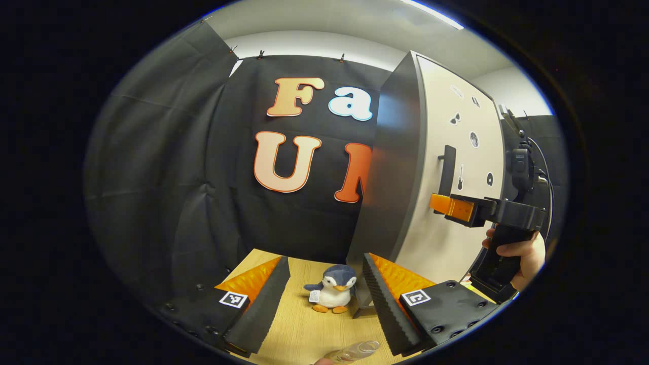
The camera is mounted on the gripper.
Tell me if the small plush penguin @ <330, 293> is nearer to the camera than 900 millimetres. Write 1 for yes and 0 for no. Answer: 1
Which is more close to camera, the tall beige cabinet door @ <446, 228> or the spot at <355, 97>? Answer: The tall beige cabinet door @ <446, 228>.
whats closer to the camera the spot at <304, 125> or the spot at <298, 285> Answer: The spot at <298, 285>.
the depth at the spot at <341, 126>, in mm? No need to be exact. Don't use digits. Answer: Seven hundred forty-seven millimetres.
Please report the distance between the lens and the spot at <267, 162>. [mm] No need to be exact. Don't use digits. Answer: Seven hundred thirty-two millimetres.
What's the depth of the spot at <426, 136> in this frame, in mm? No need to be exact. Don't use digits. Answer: Two hundred seventy-two millimetres.
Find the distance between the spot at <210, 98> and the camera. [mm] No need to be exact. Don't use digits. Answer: Five hundred fifty-five millimetres.
